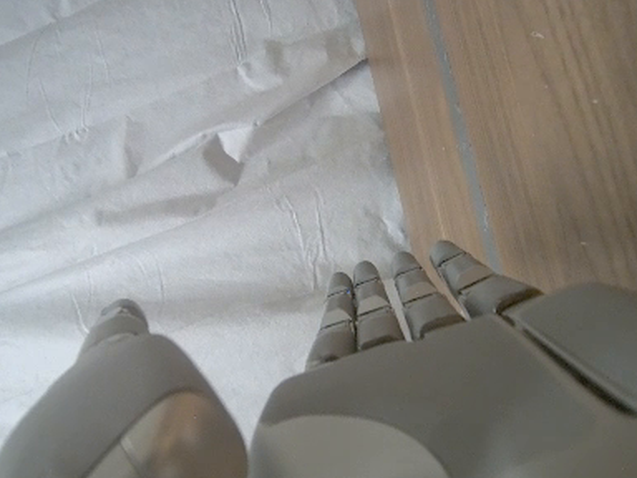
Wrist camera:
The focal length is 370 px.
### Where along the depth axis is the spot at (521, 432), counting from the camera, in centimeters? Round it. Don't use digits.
six centimetres

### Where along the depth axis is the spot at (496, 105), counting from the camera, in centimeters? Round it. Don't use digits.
twenty-two centimetres

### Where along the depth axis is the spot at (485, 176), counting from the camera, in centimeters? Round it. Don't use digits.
twenty-five centimetres

